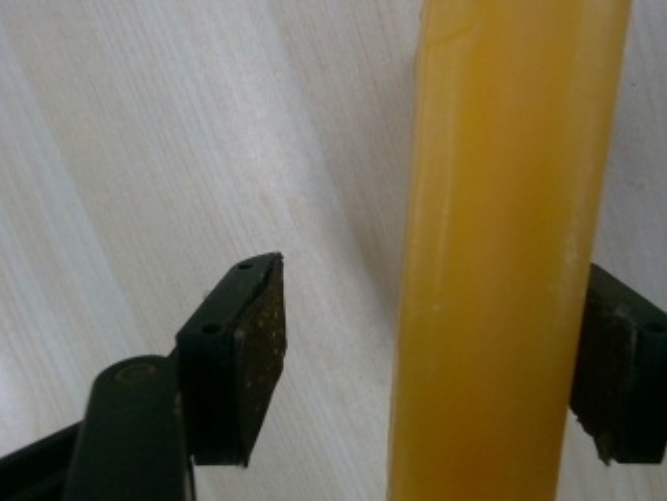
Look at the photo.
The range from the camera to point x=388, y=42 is 14 centimeters.
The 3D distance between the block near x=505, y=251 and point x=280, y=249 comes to 9 centimeters.
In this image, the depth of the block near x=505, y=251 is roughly 7 centimeters.
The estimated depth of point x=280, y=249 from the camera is 15 centimeters.
